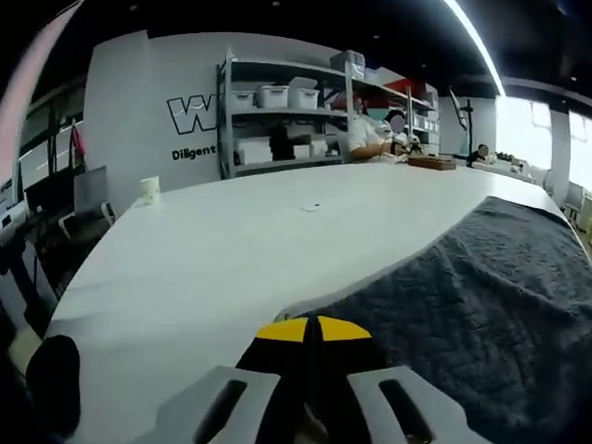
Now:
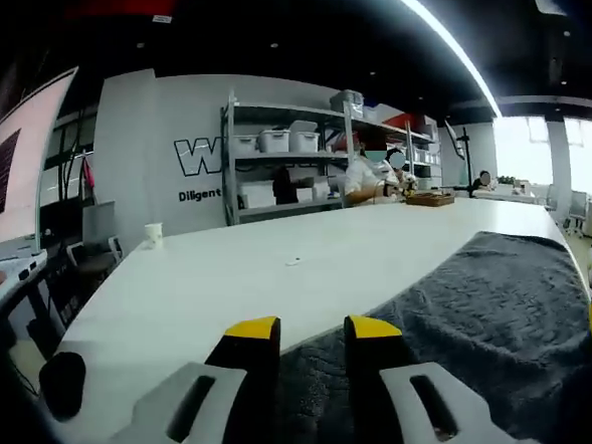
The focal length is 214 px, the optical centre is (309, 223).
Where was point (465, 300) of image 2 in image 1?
[497, 252]
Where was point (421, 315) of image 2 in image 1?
[467, 260]
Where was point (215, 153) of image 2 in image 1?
[210, 110]
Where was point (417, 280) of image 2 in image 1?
[446, 230]
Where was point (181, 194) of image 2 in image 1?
[174, 152]
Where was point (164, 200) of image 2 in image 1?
[157, 160]
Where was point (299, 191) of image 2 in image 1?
[296, 148]
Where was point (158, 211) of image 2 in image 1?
[151, 171]
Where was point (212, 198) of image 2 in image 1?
[207, 155]
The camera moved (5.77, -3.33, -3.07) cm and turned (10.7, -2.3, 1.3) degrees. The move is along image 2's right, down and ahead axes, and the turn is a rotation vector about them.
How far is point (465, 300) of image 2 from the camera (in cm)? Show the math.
Match in image 1: (497, 252)
Lens distortion: too large to triangulate
Depth by eye ≈ 21.0 cm
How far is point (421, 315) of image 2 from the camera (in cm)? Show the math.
Match in image 1: (467, 260)
Lens distortion: too large to triangulate
Depth by eye ≈ 20.6 cm
